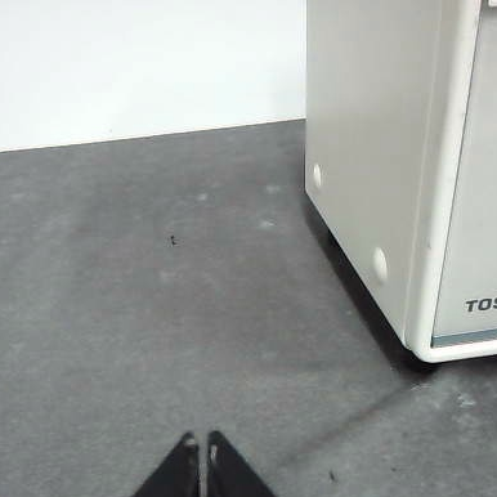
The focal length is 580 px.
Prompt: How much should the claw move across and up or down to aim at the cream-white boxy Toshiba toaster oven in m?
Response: 0.09 m right; 0.06 m up

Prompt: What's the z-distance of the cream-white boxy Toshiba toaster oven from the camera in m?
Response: 0.21 m

